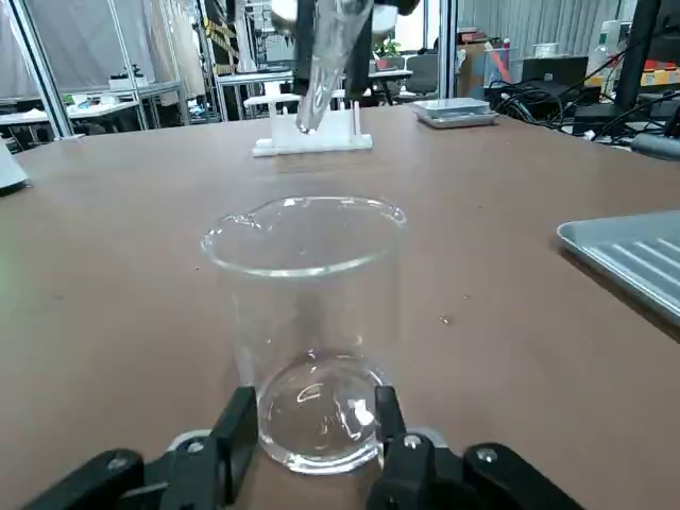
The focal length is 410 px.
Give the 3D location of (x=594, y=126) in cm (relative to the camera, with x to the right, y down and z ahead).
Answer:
(47.1, -24.2, 75.9)

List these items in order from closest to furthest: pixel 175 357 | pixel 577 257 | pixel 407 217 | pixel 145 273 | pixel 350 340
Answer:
pixel 350 340, pixel 175 357, pixel 577 257, pixel 145 273, pixel 407 217

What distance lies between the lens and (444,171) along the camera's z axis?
22.65 inches

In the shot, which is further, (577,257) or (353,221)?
(577,257)

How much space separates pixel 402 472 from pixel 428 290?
210 mm

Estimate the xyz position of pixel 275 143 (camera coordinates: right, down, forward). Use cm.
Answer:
(-12.1, -20.7, 75.6)

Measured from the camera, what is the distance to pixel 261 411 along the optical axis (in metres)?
0.184

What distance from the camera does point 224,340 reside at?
0.849 ft

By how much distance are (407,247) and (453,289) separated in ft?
0.257

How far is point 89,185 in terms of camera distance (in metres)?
0.660

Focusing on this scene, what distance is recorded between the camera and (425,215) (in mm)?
429

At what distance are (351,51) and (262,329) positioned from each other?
0.224 metres

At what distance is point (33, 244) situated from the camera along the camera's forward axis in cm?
43.5

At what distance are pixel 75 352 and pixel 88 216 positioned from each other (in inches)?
12.47

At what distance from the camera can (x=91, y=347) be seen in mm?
262

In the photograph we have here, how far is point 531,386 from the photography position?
205 millimetres

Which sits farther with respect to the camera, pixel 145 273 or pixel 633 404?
pixel 145 273

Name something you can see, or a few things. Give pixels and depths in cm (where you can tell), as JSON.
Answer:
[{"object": "test tube", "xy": [324, 66], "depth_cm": 30.7}, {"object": "beaker", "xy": [308, 319]}]
